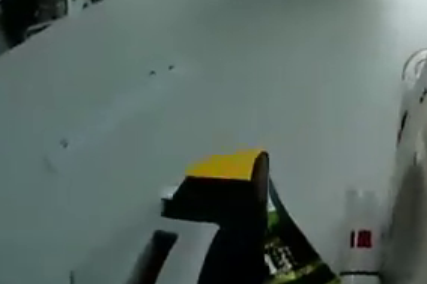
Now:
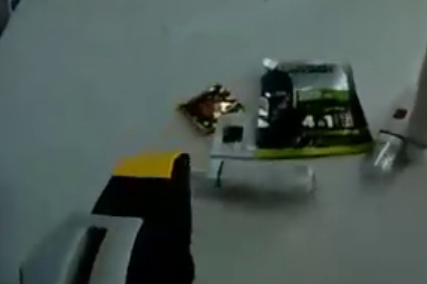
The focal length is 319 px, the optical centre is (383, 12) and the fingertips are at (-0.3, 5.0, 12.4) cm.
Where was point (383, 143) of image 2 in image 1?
out of view
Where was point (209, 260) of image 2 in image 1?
out of view
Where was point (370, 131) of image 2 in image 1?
[328, 266]
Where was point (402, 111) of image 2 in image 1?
[363, 235]
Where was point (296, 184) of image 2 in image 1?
out of view
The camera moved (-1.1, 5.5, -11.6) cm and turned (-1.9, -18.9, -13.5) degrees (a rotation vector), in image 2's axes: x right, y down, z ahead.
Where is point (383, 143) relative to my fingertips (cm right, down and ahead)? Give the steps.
In image 1: out of view, so can't triangulate
Depth ≈ 28.6 cm
Right of the camera ≈ 0.0 cm
Down from the camera ≈ 12.4 cm
From the fingertips = (right, down, depth) - fingertips = (0.0, 12.4, 28.6) - (-0.3, 5.0, 12.4) = (0.3, 7.4, 16.2) cm
Between the fingers? no
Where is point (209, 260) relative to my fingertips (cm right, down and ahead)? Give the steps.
In image 1: out of view, so can't triangulate
Depth ≈ 16.5 cm
Right of the camera ≈ -13.8 cm
Down from the camera ≈ 19.6 cm
From the fingertips = (right, down, depth) - fingertips = (-13.8, 19.6, 16.5) - (-0.3, 5.0, 12.4) = (-13.5, 14.6, 4.1) cm
Between the fingers? no
